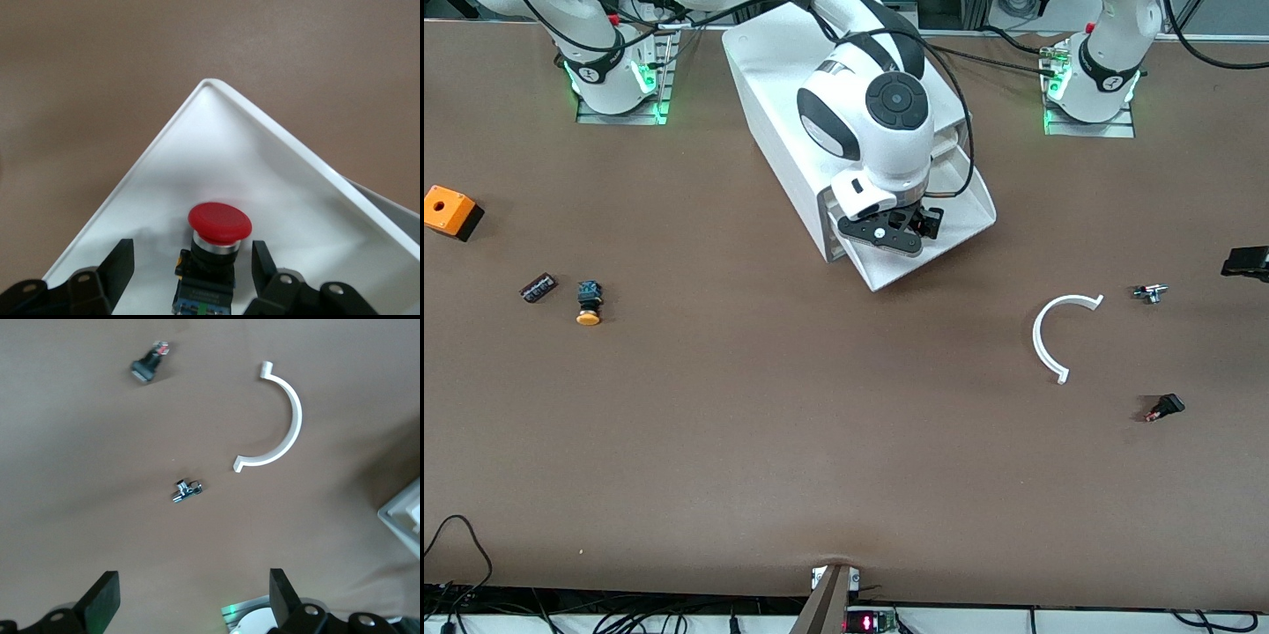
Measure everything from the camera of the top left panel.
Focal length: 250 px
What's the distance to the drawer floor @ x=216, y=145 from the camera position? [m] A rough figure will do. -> 0.16 m
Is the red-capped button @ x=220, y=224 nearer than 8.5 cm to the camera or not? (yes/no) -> no
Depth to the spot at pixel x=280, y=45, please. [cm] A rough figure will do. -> 29 cm
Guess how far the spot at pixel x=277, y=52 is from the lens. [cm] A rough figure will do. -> 29 cm
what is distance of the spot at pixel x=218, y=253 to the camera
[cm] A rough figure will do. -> 15 cm
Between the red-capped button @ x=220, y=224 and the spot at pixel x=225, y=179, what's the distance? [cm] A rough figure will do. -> 3 cm
